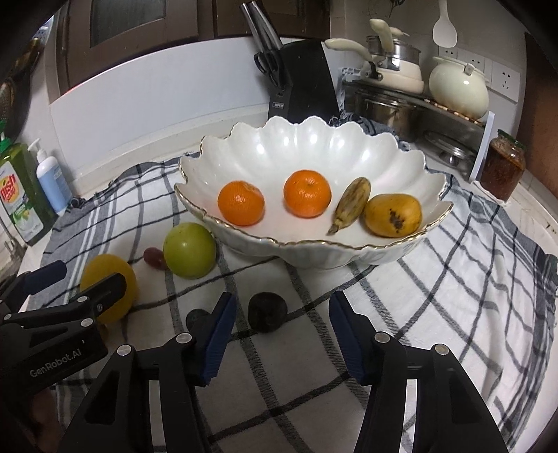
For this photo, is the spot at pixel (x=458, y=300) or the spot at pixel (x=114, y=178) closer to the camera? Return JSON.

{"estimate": "spot at pixel (x=458, y=300)"}

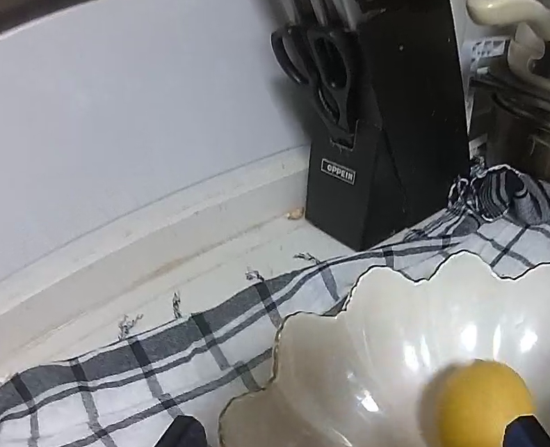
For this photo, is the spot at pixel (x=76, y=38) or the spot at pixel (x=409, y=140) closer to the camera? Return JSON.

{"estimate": "spot at pixel (x=76, y=38)"}

